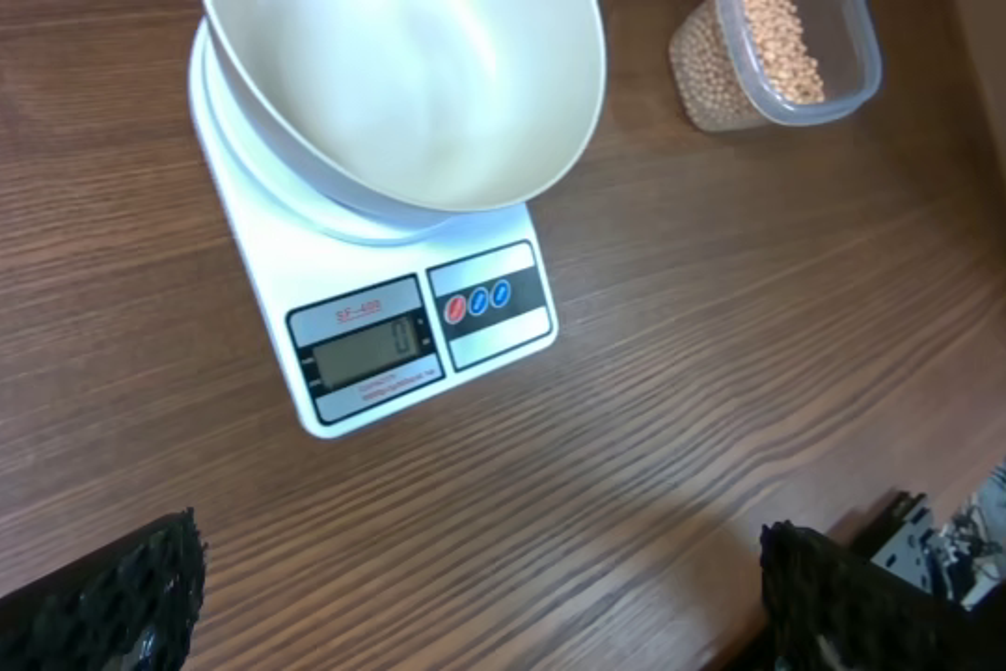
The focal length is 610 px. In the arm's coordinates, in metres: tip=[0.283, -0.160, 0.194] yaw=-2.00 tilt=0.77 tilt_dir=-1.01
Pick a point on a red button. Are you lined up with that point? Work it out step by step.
Red button: pixel (455, 306)
Where the gripper would land, going straight down: (280, 473)
Error right in the picture ≈ 0.077 m
Error up in the picture ≈ 0.084 m
Picture right, in the arm's axes = (cos(yaw), sin(yaw)) = (cos(-2.00), sin(-2.00)) = (-0.416, -0.909)
Picture up, in the arm's axes = (-sin(yaw), cos(yaw)) = (0.909, -0.416)
Move = error right * picture right + error up * picture up = 0.077 * (-0.416, -0.909) + 0.084 * (0.909, -0.416) = (0.044, -0.105) m
Goal = tip + move = (0.283, -0.160) + (0.044, -0.105) = (0.327, -0.265) m
Length of the move = sqrt(0.044^2 + (-0.105)^2) = 0.114 m
Lined up (within 0.02 m)? 0.114 >= 0.02, so no
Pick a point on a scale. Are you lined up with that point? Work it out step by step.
Scale: pixel (403, 310)
Where the gripper would land, going straight down: (280, 473)
Error right in the picture ≈ 0.049 m
Error up in the picture ≈ 0.078 m
Picture right, in the arm's axes = (cos(yaw), sin(yaw)) = (cos(-2.00), sin(-2.00)) = (-0.416, -0.909)
Picture up, in the arm's axes = (-sin(yaw), cos(yaw)) = (0.909, -0.416)
Move = error right * picture right + error up * picture up = 0.049 * (-0.416, -0.909) + 0.078 * (0.909, -0.416) = (0.051, -0.077) m
Goal = tip + move = (0.283, -0.160) + (0.051, -0.077) = (0.334, -0.237) m
Length of the move = sqrt(0.051^2 + (-0.077)^2) = 0.092 m
Lined up (within 0.02 m)? 0.092 >= 0.02, so no
